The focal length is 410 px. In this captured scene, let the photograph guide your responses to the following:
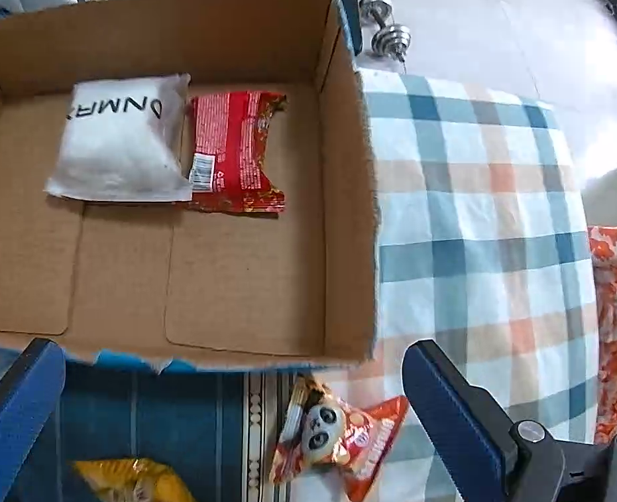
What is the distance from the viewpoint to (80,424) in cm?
28.6

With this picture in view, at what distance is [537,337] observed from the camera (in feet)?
1.171

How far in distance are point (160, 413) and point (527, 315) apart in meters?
0.348

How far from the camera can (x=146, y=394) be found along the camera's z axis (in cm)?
30.2

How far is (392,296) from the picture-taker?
346 mm

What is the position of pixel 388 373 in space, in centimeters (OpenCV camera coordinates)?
(6.9, 10.1, 32.8)

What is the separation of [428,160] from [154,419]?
34.5cm

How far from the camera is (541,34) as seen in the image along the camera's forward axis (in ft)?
4.245

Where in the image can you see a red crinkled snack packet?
(239, 150)

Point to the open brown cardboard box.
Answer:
(352,200)

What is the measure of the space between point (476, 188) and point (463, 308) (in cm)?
12.2

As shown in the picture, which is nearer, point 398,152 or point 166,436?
point 166,436

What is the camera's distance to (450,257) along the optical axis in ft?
1.195

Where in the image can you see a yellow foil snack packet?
(140,495)

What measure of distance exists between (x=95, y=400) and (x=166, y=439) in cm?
6.9

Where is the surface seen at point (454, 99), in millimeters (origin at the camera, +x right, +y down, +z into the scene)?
(167, -161, 410)

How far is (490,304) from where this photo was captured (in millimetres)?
358

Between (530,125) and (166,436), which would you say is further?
(530,125)

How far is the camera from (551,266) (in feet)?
1.238
